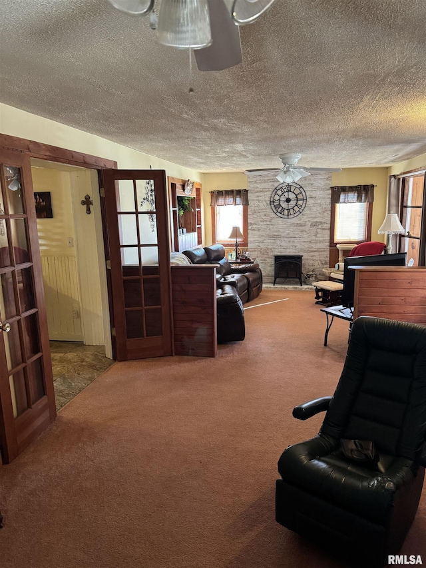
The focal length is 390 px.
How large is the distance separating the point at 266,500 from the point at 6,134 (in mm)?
2964

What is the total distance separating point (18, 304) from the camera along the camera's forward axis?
2.82m

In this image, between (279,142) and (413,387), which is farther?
(279,142)

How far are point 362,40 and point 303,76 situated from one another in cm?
54

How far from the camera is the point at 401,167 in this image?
283 inches

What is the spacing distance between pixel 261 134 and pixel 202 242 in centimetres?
491

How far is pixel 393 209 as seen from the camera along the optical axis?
7402 mm

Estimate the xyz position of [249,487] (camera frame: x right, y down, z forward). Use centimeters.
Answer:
(22, 124, 239)

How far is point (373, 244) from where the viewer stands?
23.7 ft

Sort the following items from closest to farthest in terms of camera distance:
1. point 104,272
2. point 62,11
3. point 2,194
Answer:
1. point 62,11
2. point 2,194
3. point 104,272

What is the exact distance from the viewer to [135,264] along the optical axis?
14.4ft

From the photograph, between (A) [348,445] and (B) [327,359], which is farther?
(B) [327,359]

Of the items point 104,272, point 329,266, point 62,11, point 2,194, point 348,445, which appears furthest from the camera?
point 329,266

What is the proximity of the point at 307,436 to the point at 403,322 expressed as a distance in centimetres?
116

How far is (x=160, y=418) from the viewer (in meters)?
3.22

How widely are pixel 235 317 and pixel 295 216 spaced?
14.5 feet

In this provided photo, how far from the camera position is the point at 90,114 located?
318cm

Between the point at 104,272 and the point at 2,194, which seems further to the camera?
the point at 104,272

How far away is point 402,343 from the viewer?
222cm

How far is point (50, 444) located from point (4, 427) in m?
0.40

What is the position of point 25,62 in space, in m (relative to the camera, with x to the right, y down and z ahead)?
(-0.96, -1.13, 2.01)

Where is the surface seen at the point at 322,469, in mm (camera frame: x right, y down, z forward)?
(542, 916, 1944)

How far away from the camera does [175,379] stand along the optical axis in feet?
13.0
